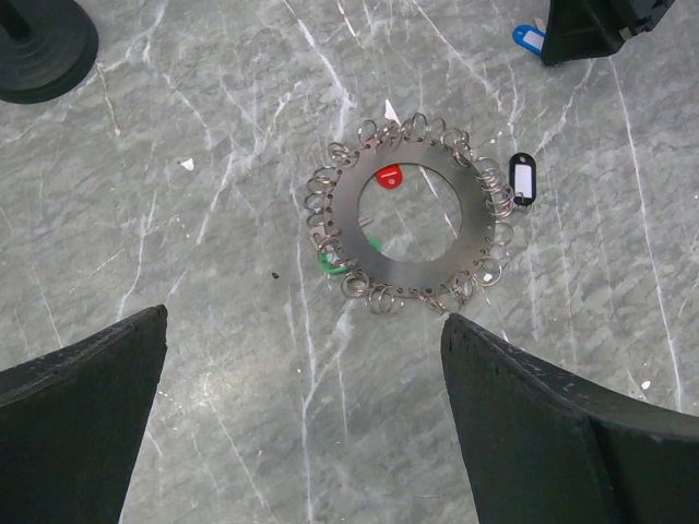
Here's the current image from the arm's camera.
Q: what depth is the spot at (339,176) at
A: Around 15.2 inches.
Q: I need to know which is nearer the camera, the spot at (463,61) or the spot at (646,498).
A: I'd say the spot at (646,498).
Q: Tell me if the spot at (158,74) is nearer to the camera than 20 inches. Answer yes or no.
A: Yes
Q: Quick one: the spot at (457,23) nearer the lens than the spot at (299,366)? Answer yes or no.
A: No
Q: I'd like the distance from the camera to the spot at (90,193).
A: Close to 14.5 inches.
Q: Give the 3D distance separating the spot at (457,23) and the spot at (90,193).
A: Around 14.2 inches.
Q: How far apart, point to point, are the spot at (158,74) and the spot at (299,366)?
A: My estimate is 11.0 inches.
